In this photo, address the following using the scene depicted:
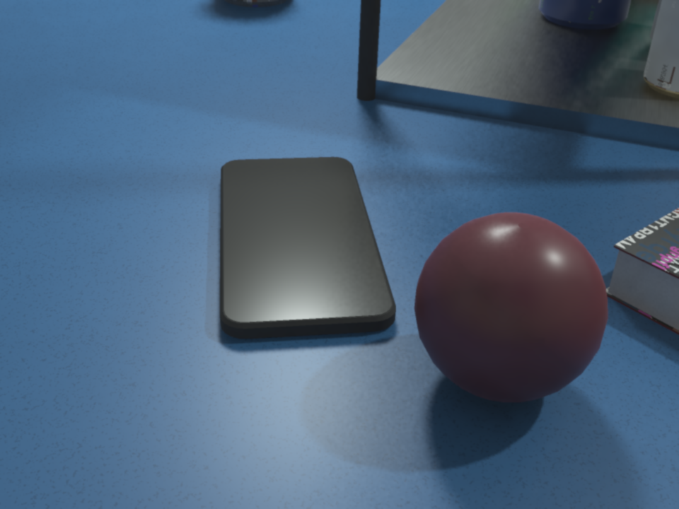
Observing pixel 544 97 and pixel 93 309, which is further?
pixel 544 97

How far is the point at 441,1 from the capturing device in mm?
742

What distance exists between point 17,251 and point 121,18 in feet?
1.21

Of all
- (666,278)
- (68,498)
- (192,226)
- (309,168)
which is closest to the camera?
(68,498)

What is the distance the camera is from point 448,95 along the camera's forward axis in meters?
0.51

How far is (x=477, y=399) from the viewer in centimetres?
28.6

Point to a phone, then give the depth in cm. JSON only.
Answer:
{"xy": [298, 251], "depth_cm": 35.1}

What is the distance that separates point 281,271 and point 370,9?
0.23 metres

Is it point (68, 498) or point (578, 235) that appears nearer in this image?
point (68, 498)

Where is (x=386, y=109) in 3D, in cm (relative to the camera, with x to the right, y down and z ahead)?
(3.1, -9.6, 51.4)

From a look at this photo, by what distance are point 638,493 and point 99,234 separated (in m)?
0.26

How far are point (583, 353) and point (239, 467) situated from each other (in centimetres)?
11.8

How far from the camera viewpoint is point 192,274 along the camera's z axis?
1.140ft

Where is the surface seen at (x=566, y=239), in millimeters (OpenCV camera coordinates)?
(75, -5, 259)

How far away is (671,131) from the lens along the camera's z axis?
18.48 inches

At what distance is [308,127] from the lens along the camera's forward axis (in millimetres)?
485

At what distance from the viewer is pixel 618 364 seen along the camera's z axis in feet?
1.00

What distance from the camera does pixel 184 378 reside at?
0.29m
